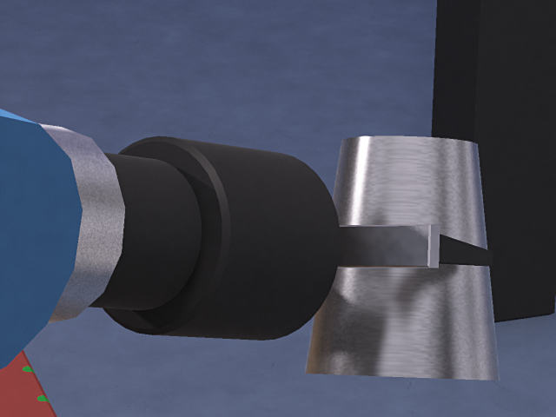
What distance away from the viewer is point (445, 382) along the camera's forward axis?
246.2 cm

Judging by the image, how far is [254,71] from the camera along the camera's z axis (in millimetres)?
3247

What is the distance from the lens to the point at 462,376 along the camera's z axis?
0.852 meters

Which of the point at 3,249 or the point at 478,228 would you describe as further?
the point at 478,228

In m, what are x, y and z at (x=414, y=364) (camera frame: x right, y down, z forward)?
(0.047, 0.054, 0.847)

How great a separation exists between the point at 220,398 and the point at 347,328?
5.178 ft

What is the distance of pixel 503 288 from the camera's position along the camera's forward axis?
2567 millimetres

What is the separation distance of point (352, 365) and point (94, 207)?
0.554 feet

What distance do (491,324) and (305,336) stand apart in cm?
168.2

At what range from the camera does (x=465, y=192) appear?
0.867 metres

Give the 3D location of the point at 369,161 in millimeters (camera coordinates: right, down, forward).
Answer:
(32, -17, 865)

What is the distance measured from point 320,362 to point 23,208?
218mm

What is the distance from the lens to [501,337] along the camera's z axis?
2.554 meters

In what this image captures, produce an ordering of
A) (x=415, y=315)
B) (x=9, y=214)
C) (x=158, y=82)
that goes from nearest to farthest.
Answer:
1. (x=9, y=214)
2. (x=415, y=315)
3. (x=158, y=82)

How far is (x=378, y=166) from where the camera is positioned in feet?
2.832

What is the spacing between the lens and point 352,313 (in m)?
0.857

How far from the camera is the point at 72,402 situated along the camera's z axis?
2414 millimetres

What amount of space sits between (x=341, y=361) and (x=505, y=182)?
1.674m

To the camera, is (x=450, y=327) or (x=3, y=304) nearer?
(x=3, y=304)

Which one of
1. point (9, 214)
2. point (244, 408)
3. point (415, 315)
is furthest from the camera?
point (244, 408)

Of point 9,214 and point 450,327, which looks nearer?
point 9,214

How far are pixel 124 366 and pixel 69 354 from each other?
0.063 meters

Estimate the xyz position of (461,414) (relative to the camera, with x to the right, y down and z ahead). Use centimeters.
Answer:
(18.1, 20.3, 240.2)
